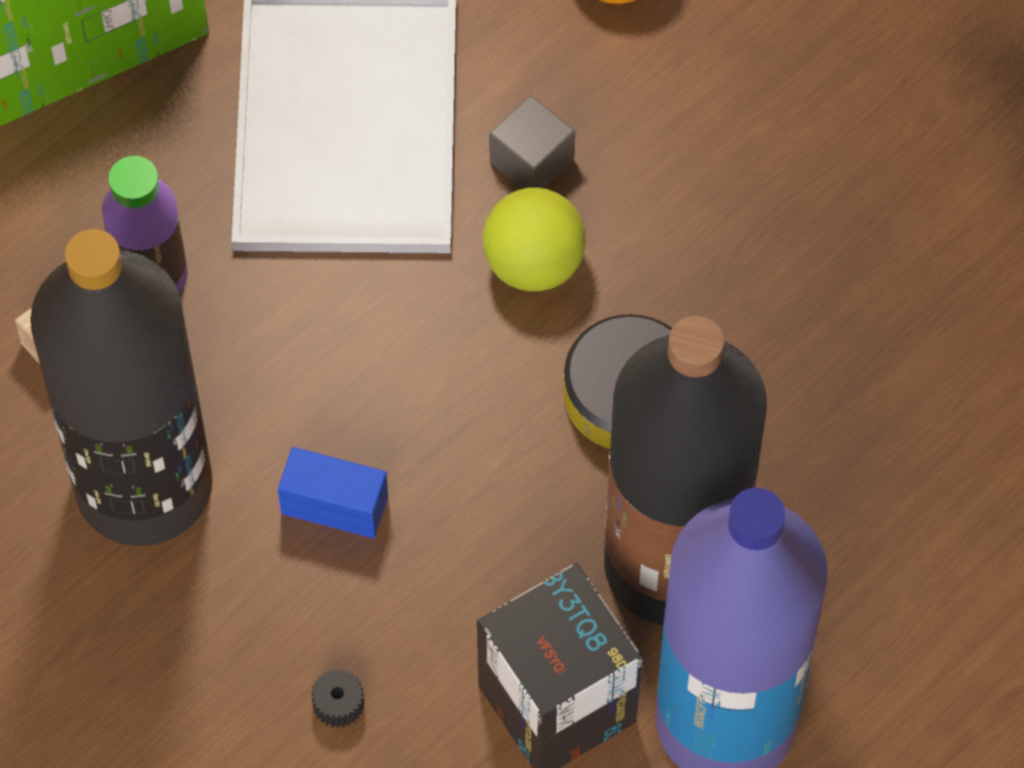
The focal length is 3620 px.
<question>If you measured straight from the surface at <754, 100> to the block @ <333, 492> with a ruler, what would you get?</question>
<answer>A string stretched from the surface at <754, 100> to the block @ <333, 492> would measure 0.41 m.</answer>
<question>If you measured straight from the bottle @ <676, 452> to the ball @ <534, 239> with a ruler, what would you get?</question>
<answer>A string stretched from the bottle @ <676, 452> to the ball @ <534, 239> would measure 0.30 m.</answer>
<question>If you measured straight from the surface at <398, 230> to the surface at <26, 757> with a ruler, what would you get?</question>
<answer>A string stretched from the surface at <398, 230> to the surface at <26, 757> would measure 0.43 m.</answer>
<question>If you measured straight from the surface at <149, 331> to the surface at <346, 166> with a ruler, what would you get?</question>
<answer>A string stretched from the surface at <149, 331> to the surface at <346, 166> would measure 0.36 m.</answer>
